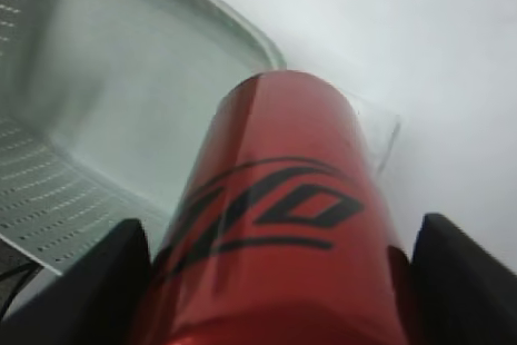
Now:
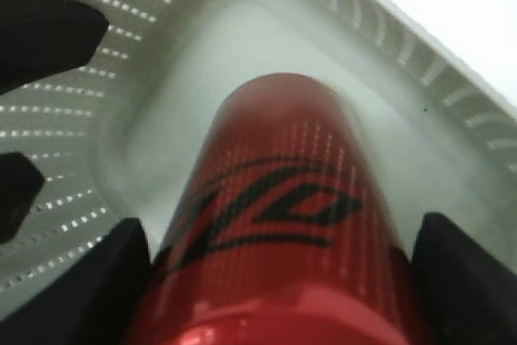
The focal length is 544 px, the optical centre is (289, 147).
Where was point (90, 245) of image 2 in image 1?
[37, 168]
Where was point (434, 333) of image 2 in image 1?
on the gripper
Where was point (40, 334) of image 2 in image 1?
on the gripper
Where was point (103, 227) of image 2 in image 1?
[46, 159]
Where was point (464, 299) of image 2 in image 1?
on the gripper
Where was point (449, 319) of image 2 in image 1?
on the gripper
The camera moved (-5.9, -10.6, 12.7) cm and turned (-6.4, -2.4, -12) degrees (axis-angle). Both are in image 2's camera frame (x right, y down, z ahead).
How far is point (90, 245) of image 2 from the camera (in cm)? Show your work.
Match in image 1: (37, 168)
Lens distortion: small
Corrected for the turn = (37, 168) rotated by (6.4, 2.4, 12) degrees = (70, 58)
Disparity in y = 58 − 245 = -187 px
Pixels from centre = 58 − 147 = -89 px
Depth = (focal length × move down − pixels from centre × move ahead) ÷ disparity = (544 × (-10.6) − (-89) × 12.7) ÷ (-187) = (-5766.4 − (-1130.3)) ÷ (-187) = -4636.1 ÷ (-187) = 24.8 cm
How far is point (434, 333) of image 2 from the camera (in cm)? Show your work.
Match in image 1: it moves with the camera, so can't triangulate
Depth ≈ 10.6 cm
